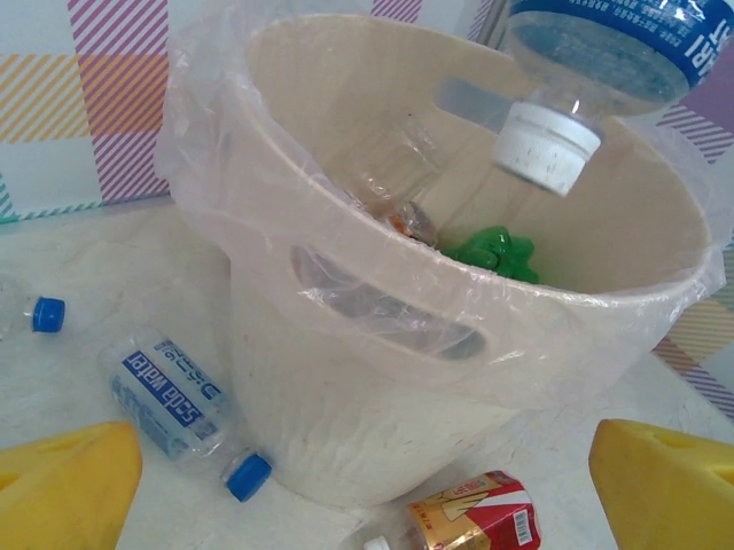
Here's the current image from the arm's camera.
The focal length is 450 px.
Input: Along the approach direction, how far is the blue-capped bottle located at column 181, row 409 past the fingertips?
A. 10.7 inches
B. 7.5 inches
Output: B. 7.5 inches
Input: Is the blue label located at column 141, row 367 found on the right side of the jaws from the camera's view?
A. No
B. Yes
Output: A. No
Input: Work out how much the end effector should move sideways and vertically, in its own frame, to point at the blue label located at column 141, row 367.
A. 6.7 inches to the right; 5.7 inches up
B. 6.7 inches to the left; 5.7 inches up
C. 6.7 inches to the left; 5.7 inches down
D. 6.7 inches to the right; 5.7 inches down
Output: C. 6.7 inches to the left; 5.7 inches down
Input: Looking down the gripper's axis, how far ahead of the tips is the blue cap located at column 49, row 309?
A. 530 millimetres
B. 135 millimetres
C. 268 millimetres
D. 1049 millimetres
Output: C. 268 millimetres
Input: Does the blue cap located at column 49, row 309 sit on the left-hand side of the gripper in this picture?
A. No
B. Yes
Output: B. Yes
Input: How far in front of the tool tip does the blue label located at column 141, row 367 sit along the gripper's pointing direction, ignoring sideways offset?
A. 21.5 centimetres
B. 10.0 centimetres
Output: A. 21.5 centimetres
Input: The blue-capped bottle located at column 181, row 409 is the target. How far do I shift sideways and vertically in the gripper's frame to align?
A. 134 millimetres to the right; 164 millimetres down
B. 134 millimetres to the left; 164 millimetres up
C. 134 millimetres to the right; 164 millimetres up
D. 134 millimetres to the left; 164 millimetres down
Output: D. 134 millimetres to the left; 164 millimetres down
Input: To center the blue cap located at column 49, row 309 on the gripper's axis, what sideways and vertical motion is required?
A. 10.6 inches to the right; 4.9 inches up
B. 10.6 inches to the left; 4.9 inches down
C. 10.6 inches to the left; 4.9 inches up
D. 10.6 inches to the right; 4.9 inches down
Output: B. 10.6 inches to the left; 4.9 inches down
